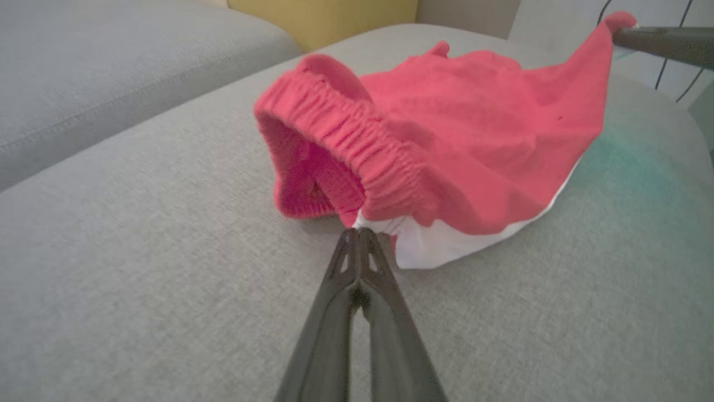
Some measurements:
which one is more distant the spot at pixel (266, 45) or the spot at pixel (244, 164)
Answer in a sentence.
When the spot at pixel (266, 45) and the spot at pixel (244, 164) are compared by camera distance, the farther is the spot at pixel (266, 45).

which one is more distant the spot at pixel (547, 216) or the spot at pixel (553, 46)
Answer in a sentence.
When the spot at pixel (547, 216) and the spot at pixel (553, 46) are compared by camera distance, the farther is the spot at pixel (553, 46).

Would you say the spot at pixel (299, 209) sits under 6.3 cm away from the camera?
No

